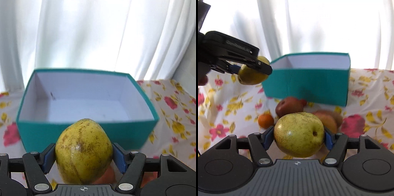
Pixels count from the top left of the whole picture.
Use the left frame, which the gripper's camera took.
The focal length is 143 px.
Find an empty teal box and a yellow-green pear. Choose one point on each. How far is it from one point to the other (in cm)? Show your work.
Empty teal box: at (83, 96), depth ≈ 46.7 cm
Yellow-green pear: at (83, 149), depth ≈ 11.3 cm
Offset across the image ≈ 7.9 cm
Depth offset = 46.7 - 11.3 = 35.4 cm
Straight-line distance = √(offset across the image² + depth offset²) = √(7.9² + 35.4²) = 36.3 cm
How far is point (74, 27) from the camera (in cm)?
39.8
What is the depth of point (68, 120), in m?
0.40
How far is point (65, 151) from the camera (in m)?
0.12
